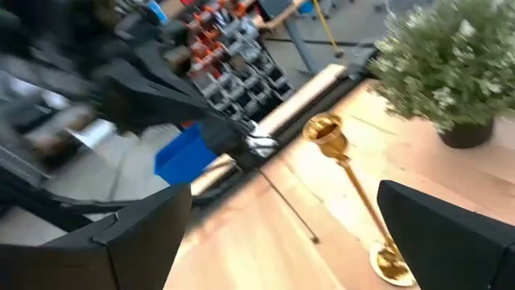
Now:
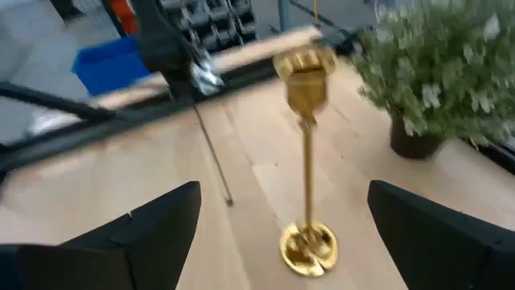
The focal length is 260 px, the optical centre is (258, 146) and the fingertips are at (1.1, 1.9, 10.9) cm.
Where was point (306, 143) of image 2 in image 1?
[350, 175]
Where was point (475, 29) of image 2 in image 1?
[455, 34]
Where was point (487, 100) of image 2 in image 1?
[492, 83]
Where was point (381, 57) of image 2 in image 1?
[390, 80]
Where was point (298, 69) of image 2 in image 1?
[320, 131]
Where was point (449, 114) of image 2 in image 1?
[469, 104]
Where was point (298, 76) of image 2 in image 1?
[322, 138]
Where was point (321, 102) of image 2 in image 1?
[345, 145]
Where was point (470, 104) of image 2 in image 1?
[481, 91]
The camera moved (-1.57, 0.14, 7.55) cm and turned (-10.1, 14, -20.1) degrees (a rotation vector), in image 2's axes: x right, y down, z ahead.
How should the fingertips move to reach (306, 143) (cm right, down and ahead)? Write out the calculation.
Match in image 1: (350, 175)
Lens distortion: small
Without the rotation = (350, 175) rotated by (10.1, -14, 20.1) degrees = (277, 147)
Parallax in x = 277 - 306 = -29 px
Pixels from centre = 277 - 258 = 19 px
Depth = (focal length * move right - pixels from centre * move ahead) / parallax = (260 * (-1.57) - 19 * 7.55) / (-29) = (-408.2 - 143.45) / (-29) = -551.65 / (-29) = 19.0 cm
Right of the camera = (x - centre x) * depth / focal length = (306 - 258) * 19.0 / 260 = 3.5 cm
Down from the camera = (y - centre y) * depth / focal length = (143 - 146) * 19.0 / 260 = -0.2 cm
Offset = (right, down, depth) - fingertips = (3.5, -0.2, 19.0) - (1.1, 1.9, 10.9) = (2.4, -2.1, 8.1) cm
Between the fingers? no
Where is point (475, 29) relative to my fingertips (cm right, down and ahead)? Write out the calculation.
Match in image 1: (455, 34)
Lens distortion: small
Without the rotation = (455, 34) rotated by (10.1, -14, 20.1) degrees = (409, 59)
Parallax in x = 409 - 475 = -66 px
Pixels from centre = 409 - 258 = 151 px
Depth = (focal length * move right - pixels from centre * move ahead) / parallax = (260 * (-1.57) - 151 * 7.55) / (-66) = (-408.2 - 1140.05) / (-66) = -1548.25 / (-66) = 23.5 cm
Right of the camera: about 19.9 cm
Down from the camera: about -10.7 cm
Offset = (right, down, depth) - fingertips = (19.9, -10.7, 23.5) - (1.1, 1.9, 10.9) = (18.8, -12.6, 12.6) cm
Between the fingers? no
